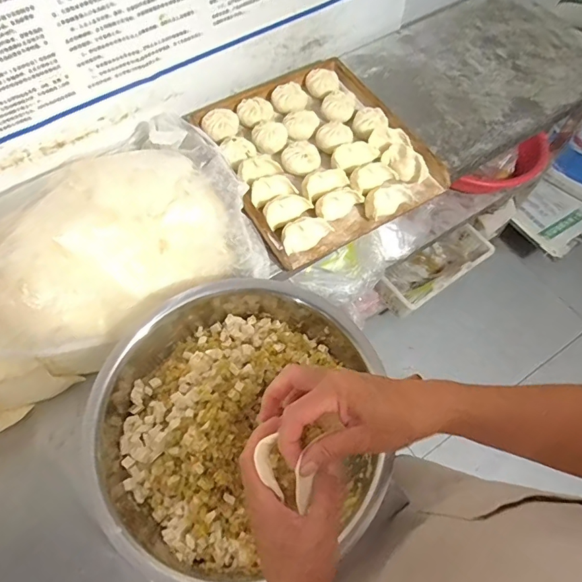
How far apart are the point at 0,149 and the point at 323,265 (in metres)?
0.688

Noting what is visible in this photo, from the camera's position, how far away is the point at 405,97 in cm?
101.0

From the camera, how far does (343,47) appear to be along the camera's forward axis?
3.366ft

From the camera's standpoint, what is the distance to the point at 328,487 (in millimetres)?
365

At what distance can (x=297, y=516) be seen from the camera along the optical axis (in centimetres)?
35.1

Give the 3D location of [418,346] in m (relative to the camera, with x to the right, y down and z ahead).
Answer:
(0.446, 0.194, 1.517)

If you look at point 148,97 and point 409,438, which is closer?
point 409,438

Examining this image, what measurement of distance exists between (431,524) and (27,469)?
575 millimetres

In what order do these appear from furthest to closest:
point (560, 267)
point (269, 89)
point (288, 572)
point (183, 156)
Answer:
point (560, 267) → point (269, 89) → point (183, 156) → point (288, 572)

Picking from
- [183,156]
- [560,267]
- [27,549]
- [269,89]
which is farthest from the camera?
[560,267]

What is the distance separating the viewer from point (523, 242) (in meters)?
1.720

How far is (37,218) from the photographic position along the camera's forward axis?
668 mm

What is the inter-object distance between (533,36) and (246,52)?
72.5 centimetres

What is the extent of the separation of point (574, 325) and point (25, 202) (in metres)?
1.789

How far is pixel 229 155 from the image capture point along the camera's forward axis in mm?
814

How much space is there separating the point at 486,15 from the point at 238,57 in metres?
0.686

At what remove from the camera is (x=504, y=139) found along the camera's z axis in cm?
90.0

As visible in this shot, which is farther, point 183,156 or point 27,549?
point 183,156

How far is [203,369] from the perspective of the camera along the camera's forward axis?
61.8 centimetres

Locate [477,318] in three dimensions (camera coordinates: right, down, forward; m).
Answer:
(0.700, 0.102, 1.628)

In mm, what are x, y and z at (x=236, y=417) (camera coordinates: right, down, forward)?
(-74, 170, 585)

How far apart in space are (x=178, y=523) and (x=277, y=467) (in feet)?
0.804

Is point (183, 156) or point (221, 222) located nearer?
point (221, 222)
